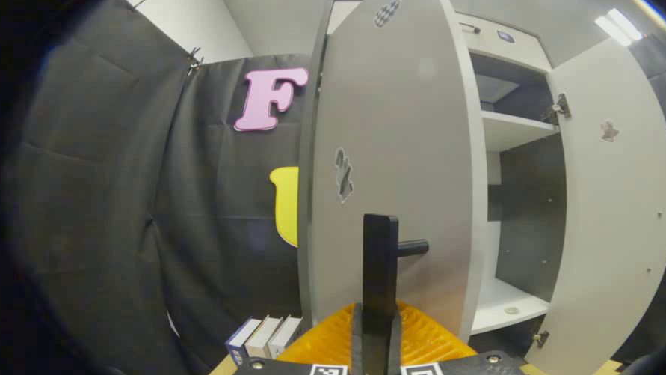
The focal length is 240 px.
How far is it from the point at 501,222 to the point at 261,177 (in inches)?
25.42

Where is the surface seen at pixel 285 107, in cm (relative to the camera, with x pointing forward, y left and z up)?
(68.4, 15.0, 27.3)

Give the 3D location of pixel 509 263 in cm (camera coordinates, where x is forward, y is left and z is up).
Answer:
(36.5, -35.1, -18.1)

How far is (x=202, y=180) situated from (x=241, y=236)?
23.1 cm

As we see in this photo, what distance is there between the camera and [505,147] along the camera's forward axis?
380mm

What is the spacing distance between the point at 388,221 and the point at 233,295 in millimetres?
780

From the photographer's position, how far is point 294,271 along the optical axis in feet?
2.21

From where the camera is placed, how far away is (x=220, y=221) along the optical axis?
681mm

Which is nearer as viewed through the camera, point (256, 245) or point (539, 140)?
point (539, 140)

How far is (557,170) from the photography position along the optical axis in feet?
0.81

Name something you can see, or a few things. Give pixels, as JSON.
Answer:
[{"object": "shoe cabinet", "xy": [514, 138]}]

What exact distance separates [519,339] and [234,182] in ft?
2.77

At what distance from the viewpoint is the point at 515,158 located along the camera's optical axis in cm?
36.6

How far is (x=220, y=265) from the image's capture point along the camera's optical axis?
67.9cm

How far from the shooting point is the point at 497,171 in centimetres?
42.1

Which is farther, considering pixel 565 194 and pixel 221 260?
pixel 221 260

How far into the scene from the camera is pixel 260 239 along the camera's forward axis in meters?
0.69

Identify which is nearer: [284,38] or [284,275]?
[284,275]
